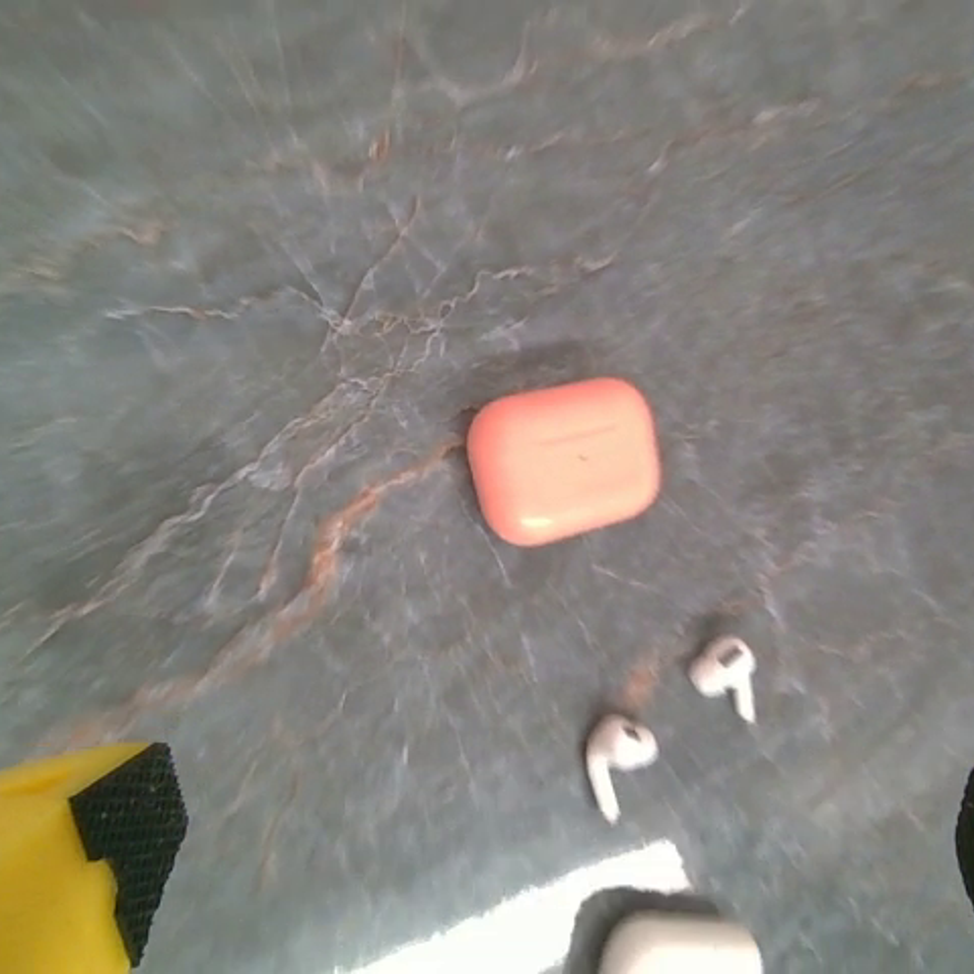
Which way does the white case at 676,944 travel if it's shoved outward, away from the photo's middle, right or left?
Answer: right
If this photo were printed and then turned round through a full circle, which side would the white case at 676,944 be on, right or left?
Answer: right
